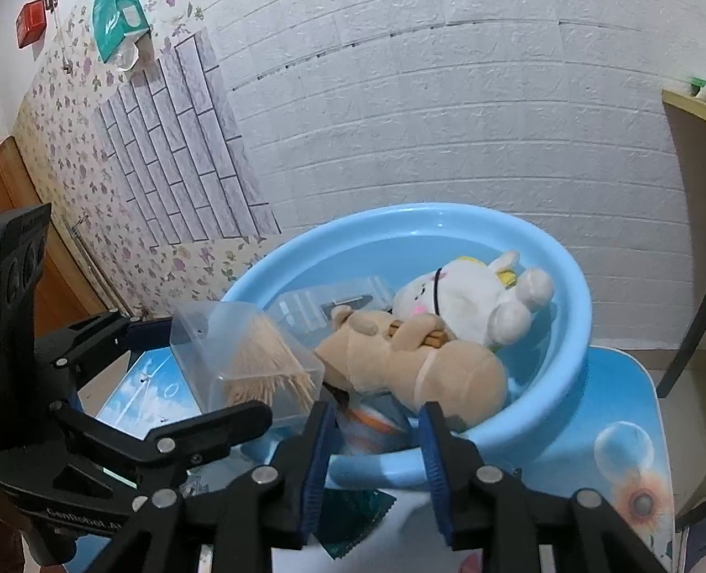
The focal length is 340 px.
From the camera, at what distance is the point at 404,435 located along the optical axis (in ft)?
0.523

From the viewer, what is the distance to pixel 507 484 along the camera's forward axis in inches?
2.49

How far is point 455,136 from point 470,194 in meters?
0.125

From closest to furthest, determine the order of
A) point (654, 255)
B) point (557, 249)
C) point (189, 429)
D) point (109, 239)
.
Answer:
point (189, 429) < point (557, 249) < point (654, 255) < point (109, 239)

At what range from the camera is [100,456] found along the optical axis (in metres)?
0.086

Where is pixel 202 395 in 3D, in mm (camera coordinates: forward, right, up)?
(144, -73, -50)

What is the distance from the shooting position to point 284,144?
710mm

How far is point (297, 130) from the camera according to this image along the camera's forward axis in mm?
679

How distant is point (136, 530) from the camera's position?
0.158ft

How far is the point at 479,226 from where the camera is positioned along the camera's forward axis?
0.268 m

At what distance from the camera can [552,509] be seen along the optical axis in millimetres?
55

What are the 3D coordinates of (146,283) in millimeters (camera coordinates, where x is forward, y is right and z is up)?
(1331, -932, 38)

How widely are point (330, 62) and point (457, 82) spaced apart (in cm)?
24.3

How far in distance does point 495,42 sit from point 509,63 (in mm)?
45

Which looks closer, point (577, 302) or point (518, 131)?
point (577, 302)

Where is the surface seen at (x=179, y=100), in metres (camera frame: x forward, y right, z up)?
(0.706, -0.456, 0.493)

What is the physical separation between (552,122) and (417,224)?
41.9 centimetres

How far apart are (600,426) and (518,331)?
11.8 centimetres

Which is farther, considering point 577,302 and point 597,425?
point 597,425

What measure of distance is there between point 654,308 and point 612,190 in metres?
0.340

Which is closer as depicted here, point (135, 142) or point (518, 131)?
point (518, 131)

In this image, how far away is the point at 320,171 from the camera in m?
0.725

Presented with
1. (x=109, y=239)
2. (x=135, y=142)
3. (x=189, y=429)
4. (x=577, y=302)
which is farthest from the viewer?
(x=109, y=239)
